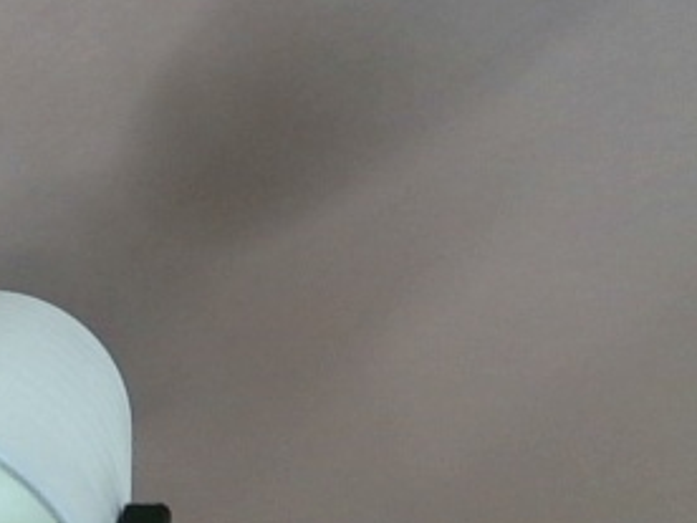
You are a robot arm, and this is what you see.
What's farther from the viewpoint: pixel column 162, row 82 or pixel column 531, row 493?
Pixel column 531, row 493
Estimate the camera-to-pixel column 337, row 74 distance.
About 268 mm
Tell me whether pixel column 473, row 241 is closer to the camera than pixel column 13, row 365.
No
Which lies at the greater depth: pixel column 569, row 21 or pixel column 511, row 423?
Pixel column 511, row 423
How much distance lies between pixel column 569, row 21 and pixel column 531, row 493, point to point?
About 145 mm
